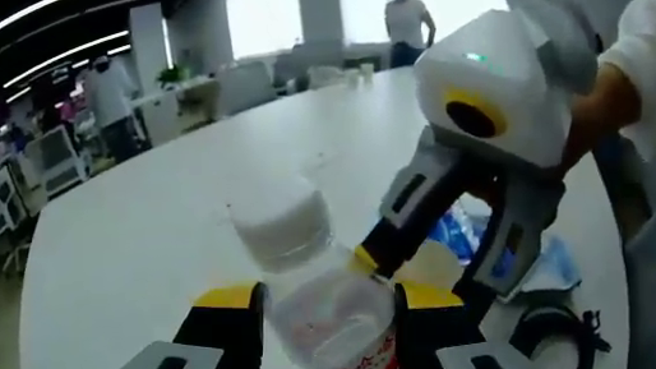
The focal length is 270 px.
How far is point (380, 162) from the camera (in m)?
0.522
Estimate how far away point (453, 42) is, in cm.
9.2
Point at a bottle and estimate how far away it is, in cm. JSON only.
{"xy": [328, 310], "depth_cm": 8.9}
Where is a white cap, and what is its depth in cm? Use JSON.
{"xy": [281, 218], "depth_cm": 8.7}
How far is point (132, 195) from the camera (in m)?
0.512
